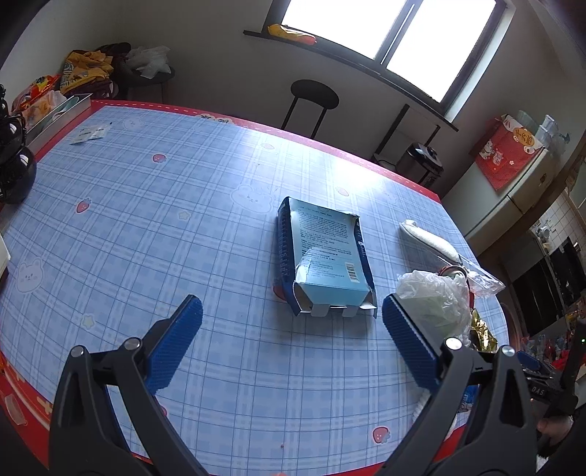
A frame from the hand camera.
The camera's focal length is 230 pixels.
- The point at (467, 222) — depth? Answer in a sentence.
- In this image, the depth of the point at (467, 222) is roughly 1.376 metres.
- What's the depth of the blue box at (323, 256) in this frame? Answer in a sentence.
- From the lens, the blue box at (323, 256) is about 0.287 metres away.
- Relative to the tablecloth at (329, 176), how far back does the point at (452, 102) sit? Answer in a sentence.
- The depth offset of the point at (452, 102) relative to the tablecloth at (329, 176) is 0.736 metres.
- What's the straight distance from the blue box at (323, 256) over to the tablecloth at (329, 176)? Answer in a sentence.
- The segment joining the blue box at (323, 256) and the tablecloth at (329, 176) has a length of 0.230 metres.
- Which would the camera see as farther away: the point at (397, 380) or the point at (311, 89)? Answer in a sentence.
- Comparing how far the point at (397, 380) and the point at (311, 89) are from the camera, the farther is the point at (311, 89).
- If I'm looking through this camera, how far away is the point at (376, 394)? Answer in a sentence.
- The camera sees the point at (376, 394) at a depth of 0.215 metres.
